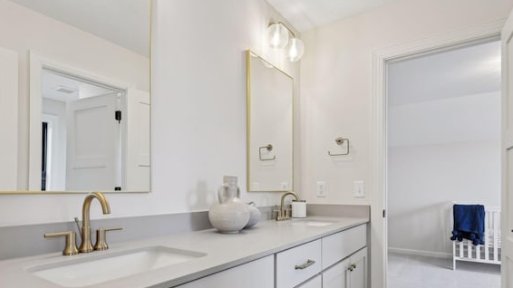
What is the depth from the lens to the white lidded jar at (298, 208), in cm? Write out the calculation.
Edges: (298, 200), (298, 218)
Physical size across the line of sight: about 13.7 cm
Size in pixels = 218 - 200 = 18 px
Focal length: about 310 px
Depth = focal length * physical size / size in pixels = 310 * 13.7 / 18 = 235.9 cm
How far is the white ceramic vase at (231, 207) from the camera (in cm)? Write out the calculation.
Edges: (229, 175), (229, 233)
Physical size across the line of sight: about 27.6 cm
Size in pixels = 233 - 175 = 58 px
Depth = focal length * physical size / size in pixels = 310 * 27.6 / 58 = 147.5 cm
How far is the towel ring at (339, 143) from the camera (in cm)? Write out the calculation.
Edges: (327, 151), (349, 151)
Physical size across the line of sight: about 17.4 cm
Size in pixels = 349 - 327 = 22 px
Depth = focal length * physical size / size in pixels = 310 * 17.4 / 22 = 245.2 cm
